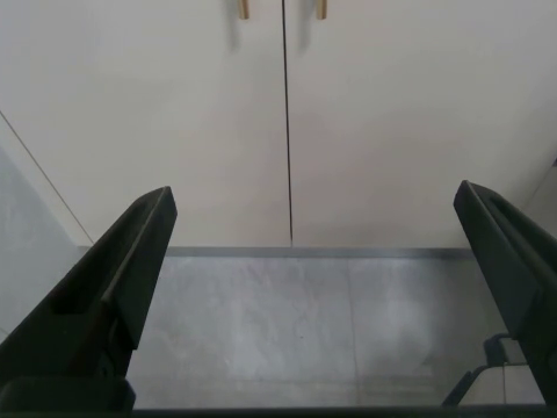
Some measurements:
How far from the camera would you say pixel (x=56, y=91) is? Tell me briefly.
About 49.5 centimeters from the camera.
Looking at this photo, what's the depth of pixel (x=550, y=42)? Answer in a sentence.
The camera is 42.3 centimeters from pixel (x=550, y=42).
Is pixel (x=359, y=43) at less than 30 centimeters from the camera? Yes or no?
no
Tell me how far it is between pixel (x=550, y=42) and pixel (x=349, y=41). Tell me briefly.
Around 23.0 centimeters.
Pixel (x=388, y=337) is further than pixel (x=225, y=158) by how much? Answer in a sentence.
I'd say 14.0 centimeters.
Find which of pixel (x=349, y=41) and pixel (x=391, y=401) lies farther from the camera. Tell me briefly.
Farther: pixel (x=391, y=401)
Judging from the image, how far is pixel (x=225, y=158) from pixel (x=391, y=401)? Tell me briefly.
Around 49.8 centimeters, point to point.
